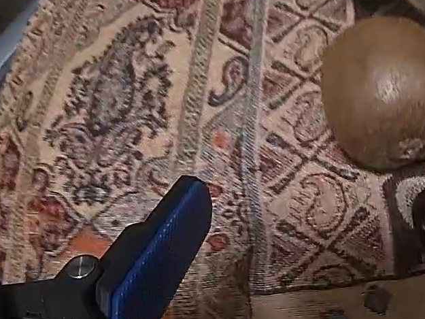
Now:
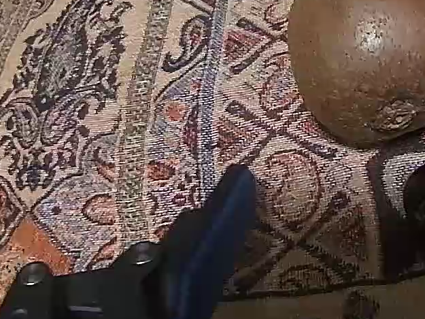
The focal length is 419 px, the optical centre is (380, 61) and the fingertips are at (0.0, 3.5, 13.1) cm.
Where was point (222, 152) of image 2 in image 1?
[263, 175]
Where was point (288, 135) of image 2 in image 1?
[318, 161]
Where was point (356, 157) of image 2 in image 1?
[374, 179]
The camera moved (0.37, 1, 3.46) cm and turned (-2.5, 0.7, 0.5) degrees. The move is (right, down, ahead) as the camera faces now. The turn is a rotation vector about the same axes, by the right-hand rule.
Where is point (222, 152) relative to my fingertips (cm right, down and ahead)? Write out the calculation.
In image 1: (263, 175)
Lens distortion: too large to triangulate
Estimated depth ≈ 13.8 cm
Right of the camera ≈ -5.6 cm
Down from the camera ≈ 3.2 cm
From the fingertips = (right, down, depth) - fingertips = (-5.6, 3.2, 13.8) - (0.0, 3.5, 13.1) = (-5.6, -0.3, 0.7) cm
Would the fingertips close on that exact spot? no
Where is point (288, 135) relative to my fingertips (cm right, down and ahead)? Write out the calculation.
In image 1: (318, 161)
Lens distortion: small
With the camera's turn undone = (318, 161) rotated by (2.5, -0.7, -0.5) degrees = (314, 143)
Disparity in x = 314 - 288 = 26 px
Pixels from centre = 314 - 380 = -66 px
Depth = (focal length * move right - pixels from centre * move ahead) / disparity = (419 * 0.37 - (-66) * 3.46) / 26 = (155.03 - (-228.36)) / 26 = 383.39 / 26 = 14.7 cm
Right of the camera = (x - centre x) * depth / focal length = (288 - 380) * 14.7 / 419 = -3.2 cm
Down from the camera = (y - centre y) * depth / focal length = (135 - 61) * 14.7 / 419 = 2.6 cm
From the fingertips = (right, down, depth) - fingertips = (-3.2, 2.6, 14.7) - (0.0, 3.5, 13.1) = (-3.2, -0.9, 1.6) cm
Would the fingertips close on that exact spot? no
